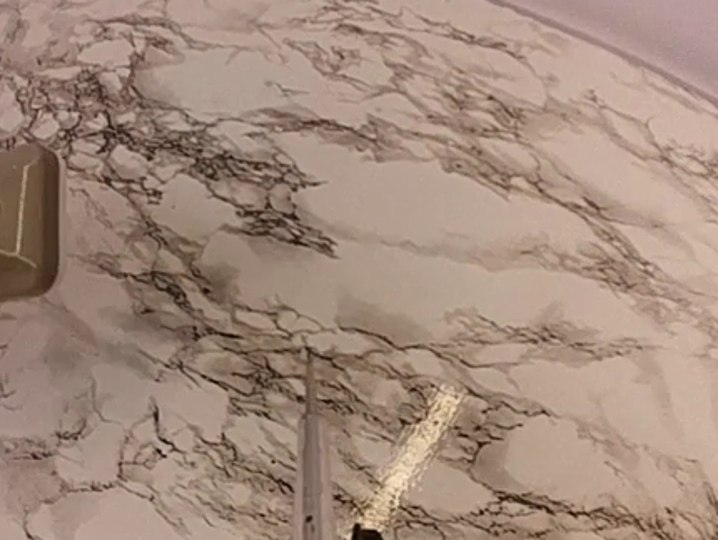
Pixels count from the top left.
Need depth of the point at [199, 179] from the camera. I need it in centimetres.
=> 36.8 cm.
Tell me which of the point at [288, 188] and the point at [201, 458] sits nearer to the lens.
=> The point at [201, 458].
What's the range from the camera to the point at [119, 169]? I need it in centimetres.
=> 37.1 cm.
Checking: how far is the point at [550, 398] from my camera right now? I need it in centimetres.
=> 29.6 cm.
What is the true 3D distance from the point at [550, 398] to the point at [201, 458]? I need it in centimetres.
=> 18.5 cm.
